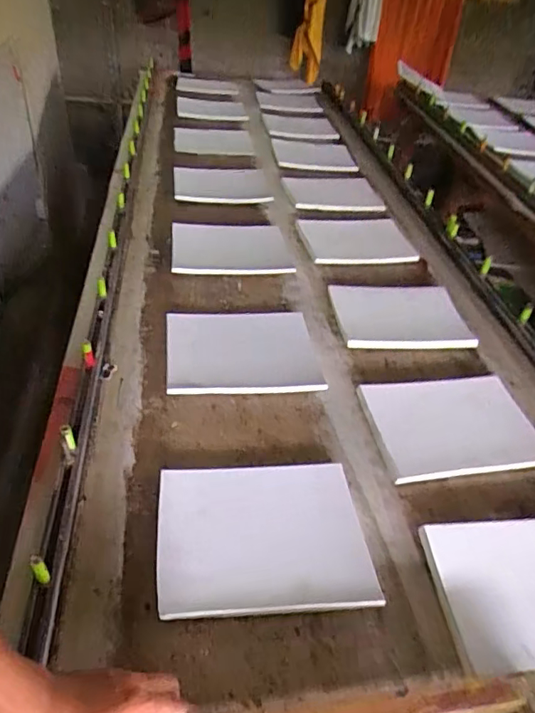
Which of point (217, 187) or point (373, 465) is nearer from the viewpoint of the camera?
point (373, 465)

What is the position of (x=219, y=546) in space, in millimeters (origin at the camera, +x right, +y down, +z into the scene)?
(-60, 239, 645)

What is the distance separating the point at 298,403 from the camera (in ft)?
2.79

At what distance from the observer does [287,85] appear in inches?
75.56

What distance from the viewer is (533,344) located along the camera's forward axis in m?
0.96

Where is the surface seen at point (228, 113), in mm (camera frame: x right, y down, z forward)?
(-133, -819, 1729)

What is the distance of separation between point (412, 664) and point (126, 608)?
0.33 meters

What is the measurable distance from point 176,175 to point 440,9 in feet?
5.19

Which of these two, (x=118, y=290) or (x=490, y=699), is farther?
(x=118, y=290)

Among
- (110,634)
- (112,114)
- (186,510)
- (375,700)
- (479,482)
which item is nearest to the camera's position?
(375,700)

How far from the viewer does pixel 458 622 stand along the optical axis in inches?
23.89

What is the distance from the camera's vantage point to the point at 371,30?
2.12 meters

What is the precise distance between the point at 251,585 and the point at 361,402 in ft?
1.19

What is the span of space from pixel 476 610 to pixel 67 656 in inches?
18.44

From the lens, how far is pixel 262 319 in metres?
0.99

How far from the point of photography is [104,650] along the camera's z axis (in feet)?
1.81

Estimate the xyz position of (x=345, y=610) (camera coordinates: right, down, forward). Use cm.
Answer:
(9.1, 29.7, 59.9)

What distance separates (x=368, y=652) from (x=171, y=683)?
0.726 feet

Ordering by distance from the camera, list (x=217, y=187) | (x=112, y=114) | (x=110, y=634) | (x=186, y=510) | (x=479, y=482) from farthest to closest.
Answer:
(x=112, y=114), (x=217, y=187), (x=479, y=482), (x=186, y=510), (x=110, y=634)

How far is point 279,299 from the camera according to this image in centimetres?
108.3

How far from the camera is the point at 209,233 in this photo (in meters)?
1.21

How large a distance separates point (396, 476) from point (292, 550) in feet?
0.66

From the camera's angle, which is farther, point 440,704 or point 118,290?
point 118,290
